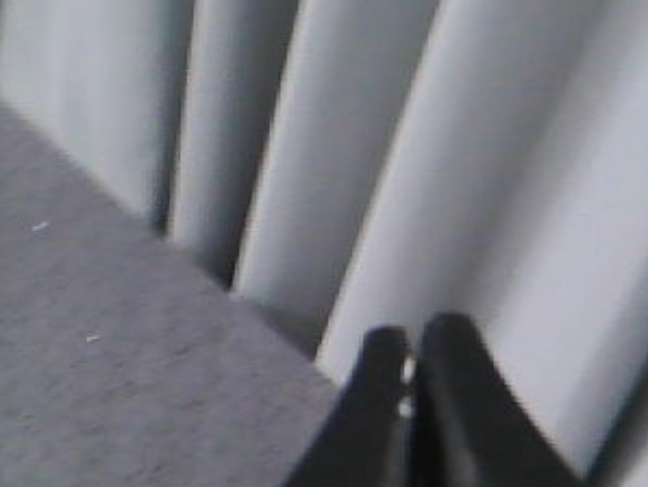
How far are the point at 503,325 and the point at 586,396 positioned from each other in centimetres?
7.3

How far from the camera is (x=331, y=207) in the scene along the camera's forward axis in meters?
0.689

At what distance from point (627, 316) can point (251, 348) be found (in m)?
0.278

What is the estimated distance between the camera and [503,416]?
0.299 feet

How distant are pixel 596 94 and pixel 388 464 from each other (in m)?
0.467

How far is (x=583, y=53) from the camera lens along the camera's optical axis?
0.520 m

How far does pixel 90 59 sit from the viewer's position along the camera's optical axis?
0.740 metres

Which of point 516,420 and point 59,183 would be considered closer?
point 516,420

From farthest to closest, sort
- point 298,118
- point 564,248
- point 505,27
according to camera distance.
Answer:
1. point 298,118
2. point 564,248
3. point 505,27

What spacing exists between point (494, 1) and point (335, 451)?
1.435ft

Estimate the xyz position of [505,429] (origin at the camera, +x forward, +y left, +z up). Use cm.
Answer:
(8.9, -1.5, -1.5)

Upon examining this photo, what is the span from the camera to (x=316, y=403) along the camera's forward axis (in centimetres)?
69.8

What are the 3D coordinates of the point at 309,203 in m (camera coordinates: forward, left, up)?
(0.688, 0.009, 0.026)

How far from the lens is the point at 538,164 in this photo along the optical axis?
56.8cm

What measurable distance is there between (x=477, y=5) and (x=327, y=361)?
294mm

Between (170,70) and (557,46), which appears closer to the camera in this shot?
(557,46)

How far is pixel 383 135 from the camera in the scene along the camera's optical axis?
2.109 feet

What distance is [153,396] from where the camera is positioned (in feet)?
2.218

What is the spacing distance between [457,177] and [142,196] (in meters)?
0.283

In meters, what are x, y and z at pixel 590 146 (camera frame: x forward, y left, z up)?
(0.528, -0.134, 0.048)

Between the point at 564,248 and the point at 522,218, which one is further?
the point at 522,218

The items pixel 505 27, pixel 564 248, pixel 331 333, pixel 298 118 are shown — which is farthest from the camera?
pixel 331 333

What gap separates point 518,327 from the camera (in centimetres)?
60.1
